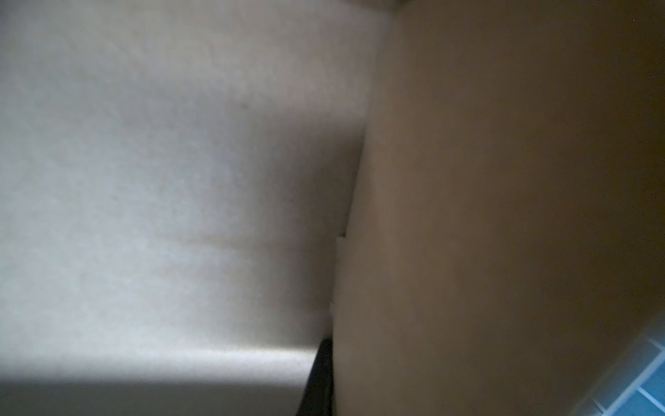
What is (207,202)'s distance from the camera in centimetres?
7.7

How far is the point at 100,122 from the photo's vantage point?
0.211ft

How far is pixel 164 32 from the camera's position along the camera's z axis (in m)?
0.058

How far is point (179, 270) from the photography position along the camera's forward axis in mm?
85

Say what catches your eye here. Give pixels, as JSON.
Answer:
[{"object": "cardboard", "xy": [504, 216]}]

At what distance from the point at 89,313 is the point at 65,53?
0.261 ft

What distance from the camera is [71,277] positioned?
80mm

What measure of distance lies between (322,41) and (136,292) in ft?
0.332

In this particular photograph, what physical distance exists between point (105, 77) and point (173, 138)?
1.9 cm

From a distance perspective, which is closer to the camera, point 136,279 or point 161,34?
point 161,34

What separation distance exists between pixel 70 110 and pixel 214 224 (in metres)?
0.045

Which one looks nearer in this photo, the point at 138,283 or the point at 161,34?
the point at 161,34

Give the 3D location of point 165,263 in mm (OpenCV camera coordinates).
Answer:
(-61, 16, 83)

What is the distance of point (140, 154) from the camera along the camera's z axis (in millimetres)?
69

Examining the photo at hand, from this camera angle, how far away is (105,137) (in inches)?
2.60

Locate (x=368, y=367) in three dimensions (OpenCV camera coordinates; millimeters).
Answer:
(10, 42, 69)

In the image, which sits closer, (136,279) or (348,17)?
(348,17)

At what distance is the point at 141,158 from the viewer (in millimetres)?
69
